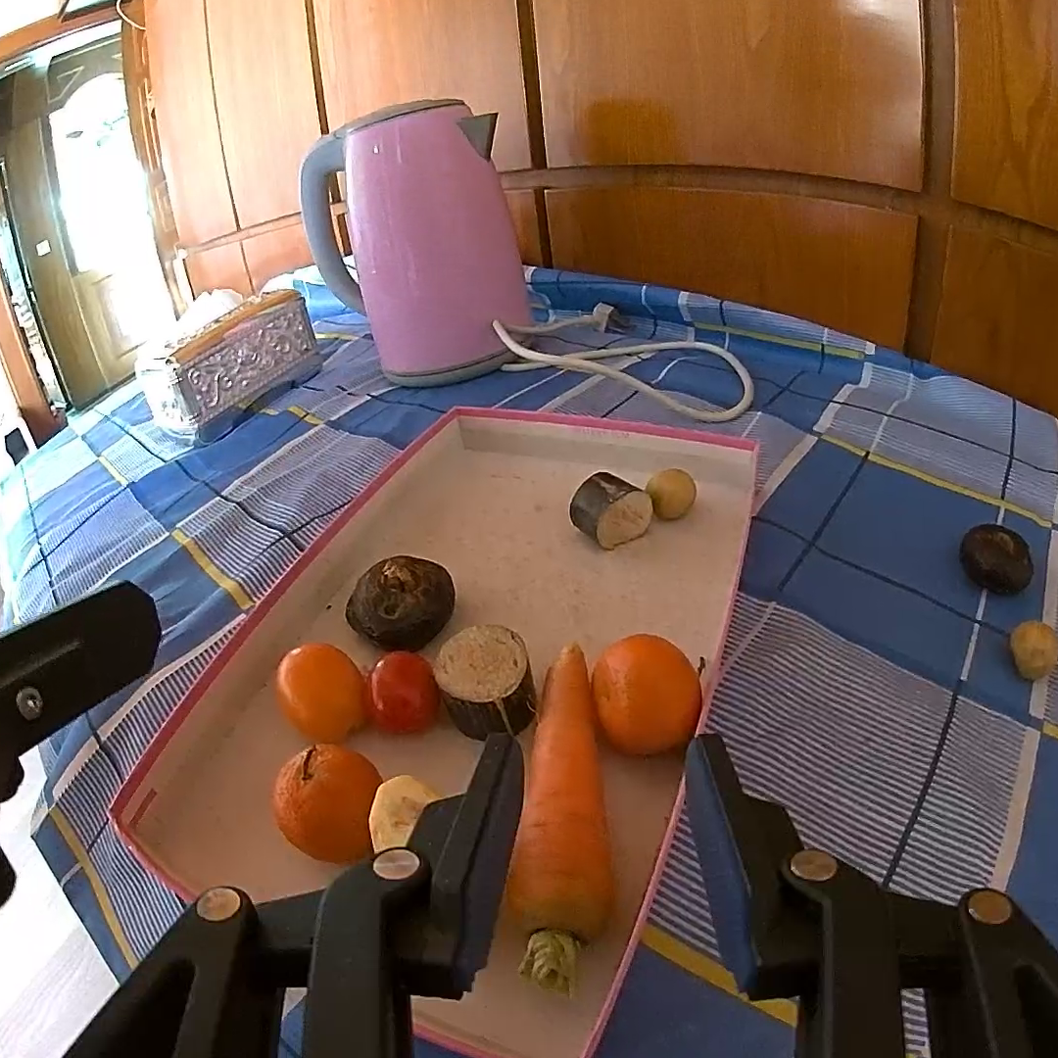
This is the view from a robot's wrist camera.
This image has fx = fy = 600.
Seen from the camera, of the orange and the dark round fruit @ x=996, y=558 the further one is the dark round fruit.
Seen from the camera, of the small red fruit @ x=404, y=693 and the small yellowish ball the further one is the small yellowish ball.
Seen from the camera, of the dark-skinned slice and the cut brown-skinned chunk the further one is the dark-skinned slice.
